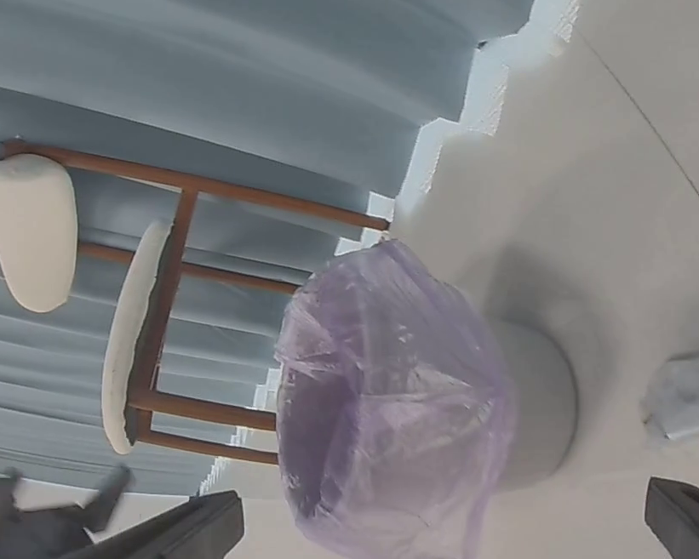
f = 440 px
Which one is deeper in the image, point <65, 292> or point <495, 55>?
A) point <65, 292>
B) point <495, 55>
A
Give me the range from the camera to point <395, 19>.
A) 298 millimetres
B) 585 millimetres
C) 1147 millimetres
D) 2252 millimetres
B
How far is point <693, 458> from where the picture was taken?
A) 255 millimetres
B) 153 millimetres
A
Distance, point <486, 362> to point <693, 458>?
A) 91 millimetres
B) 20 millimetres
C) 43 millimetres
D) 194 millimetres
D
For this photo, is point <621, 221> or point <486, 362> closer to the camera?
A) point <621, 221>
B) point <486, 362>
B
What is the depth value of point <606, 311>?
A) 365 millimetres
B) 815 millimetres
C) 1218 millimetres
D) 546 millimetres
A
